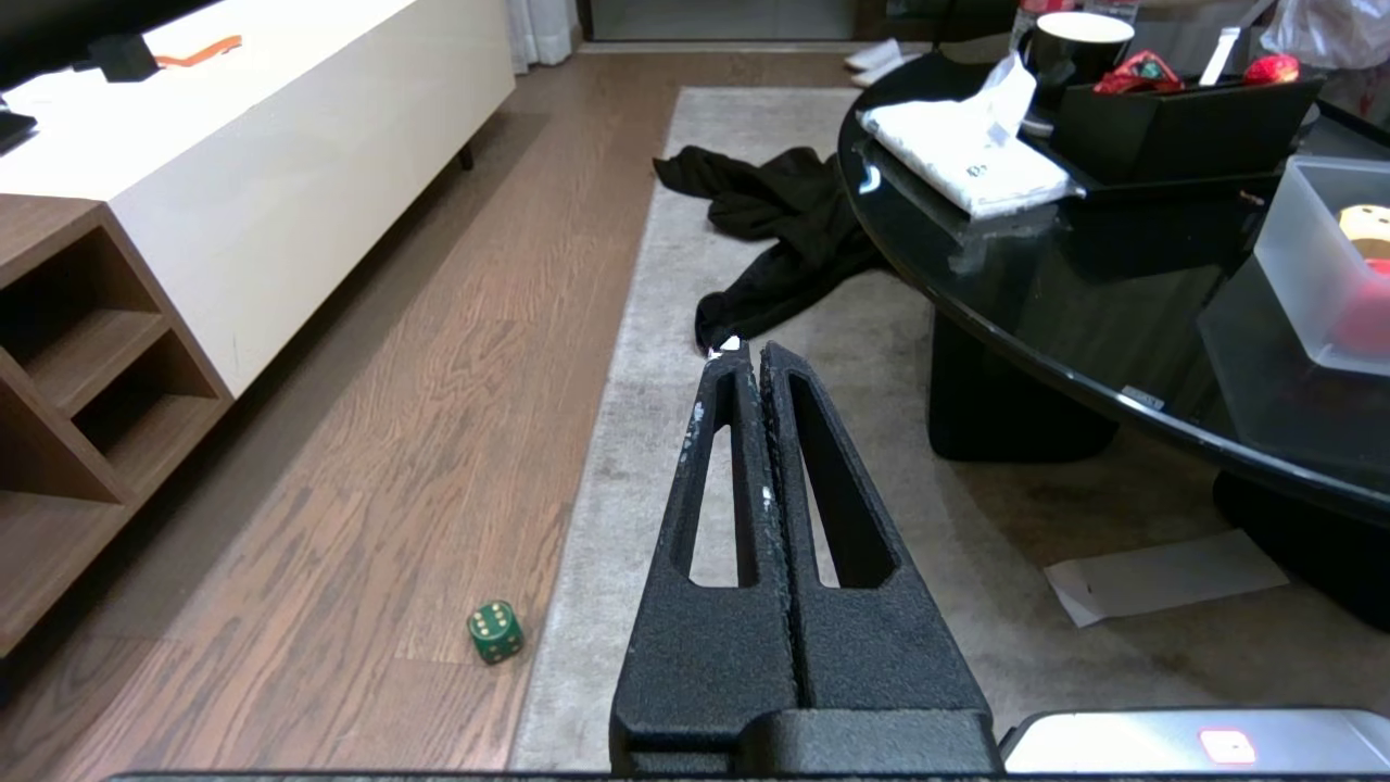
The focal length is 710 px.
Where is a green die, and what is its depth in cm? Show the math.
Position in the image: (494, 628)
Edges: (484, 605), (507, 658)
Size in the image = sqrt((507 - 484)**2 + (658 - 605)**2) = 58 px
True size ~ 6.2 cm
Depth = focal length * true size / size in the image = 710 * 6.2 / 58 = 75.9 cm
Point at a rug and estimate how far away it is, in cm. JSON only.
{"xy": [996, 519], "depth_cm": 88.4}
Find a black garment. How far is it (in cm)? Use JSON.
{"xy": [779, 199], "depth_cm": 134.5}
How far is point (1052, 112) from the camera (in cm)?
71.8
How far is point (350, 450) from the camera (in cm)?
102.5
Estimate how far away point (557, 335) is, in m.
1.199
